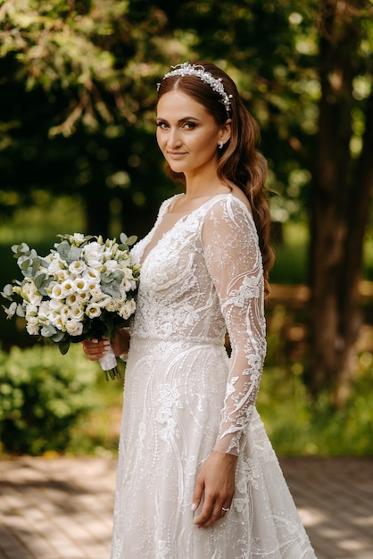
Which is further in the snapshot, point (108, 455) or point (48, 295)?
point (108, 455)

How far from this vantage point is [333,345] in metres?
8.25

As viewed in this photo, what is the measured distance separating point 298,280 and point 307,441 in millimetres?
11414

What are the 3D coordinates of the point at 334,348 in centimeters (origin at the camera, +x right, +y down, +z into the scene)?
(152, 71, 825)

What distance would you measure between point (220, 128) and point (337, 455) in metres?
4.49

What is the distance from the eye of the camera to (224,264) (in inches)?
103

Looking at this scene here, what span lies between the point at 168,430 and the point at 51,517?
269 centimetres

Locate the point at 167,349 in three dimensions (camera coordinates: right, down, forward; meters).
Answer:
(-0.07, 0.25, 2.81)

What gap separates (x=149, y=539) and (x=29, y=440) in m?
3.97

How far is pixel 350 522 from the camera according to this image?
5164 millimetres

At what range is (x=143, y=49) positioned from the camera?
625cm

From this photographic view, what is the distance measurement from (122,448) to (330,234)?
549 centimetres

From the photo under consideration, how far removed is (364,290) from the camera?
17.1 m

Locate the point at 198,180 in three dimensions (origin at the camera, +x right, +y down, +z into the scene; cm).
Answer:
(4, -35, 286)

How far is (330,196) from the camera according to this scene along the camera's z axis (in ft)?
26.2

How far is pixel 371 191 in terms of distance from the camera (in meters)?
8.26

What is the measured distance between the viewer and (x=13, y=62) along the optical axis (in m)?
6.21

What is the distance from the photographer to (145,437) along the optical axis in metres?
2.81

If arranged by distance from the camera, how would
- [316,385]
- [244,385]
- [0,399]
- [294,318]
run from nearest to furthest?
[244,385]
[0,399]
[316,385]
[294,318]

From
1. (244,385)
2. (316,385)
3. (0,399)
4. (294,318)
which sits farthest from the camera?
(294,318)

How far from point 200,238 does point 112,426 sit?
5234mm

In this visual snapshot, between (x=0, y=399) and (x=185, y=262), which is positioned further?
(x=0, y=399)
